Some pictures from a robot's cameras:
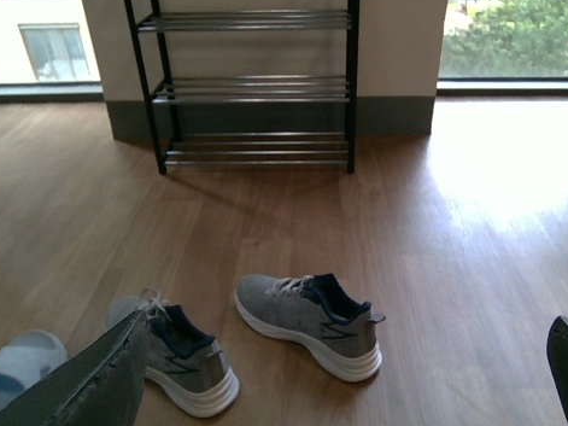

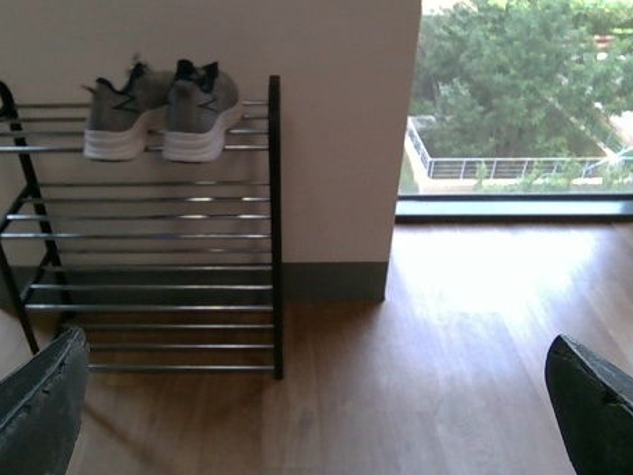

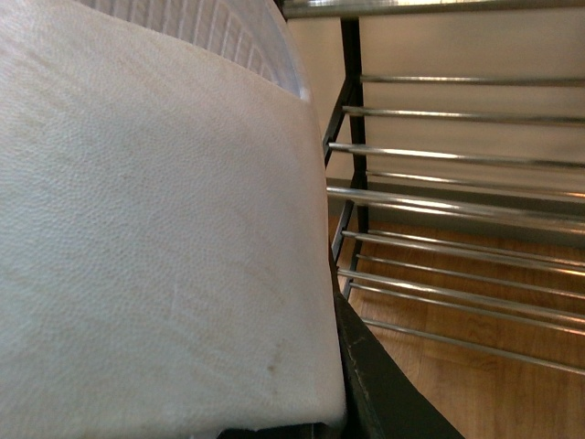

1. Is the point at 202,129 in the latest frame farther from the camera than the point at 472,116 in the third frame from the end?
no
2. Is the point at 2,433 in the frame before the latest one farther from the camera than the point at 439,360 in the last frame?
no
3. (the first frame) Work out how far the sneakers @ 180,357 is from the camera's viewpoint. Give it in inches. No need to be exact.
24 in
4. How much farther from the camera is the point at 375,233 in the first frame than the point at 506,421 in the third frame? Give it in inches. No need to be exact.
18 in
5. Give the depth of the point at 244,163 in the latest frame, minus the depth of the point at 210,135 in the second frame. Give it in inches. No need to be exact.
-28 in
